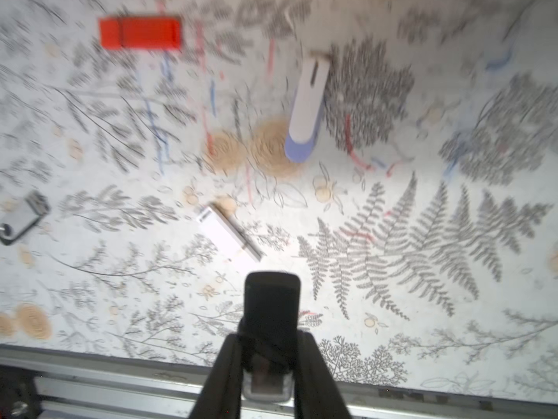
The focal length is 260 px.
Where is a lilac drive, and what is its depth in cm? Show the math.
Position in the image: (305, 105)
Opposite edges: (293, 105), (321, 111)
Apparent size = sqrt((321 - 293)**2 + (111 - 105)**2) = 29 px
True size ~ 1.8 cm
Depth = focal length * true size / apparent size = 260 * 1.8 / 29 = 16.1 cm
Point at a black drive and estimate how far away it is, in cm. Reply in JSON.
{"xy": [272, 299], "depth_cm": 8.5}
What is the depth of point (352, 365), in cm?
21.1
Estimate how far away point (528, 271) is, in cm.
17.2
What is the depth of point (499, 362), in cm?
19.0
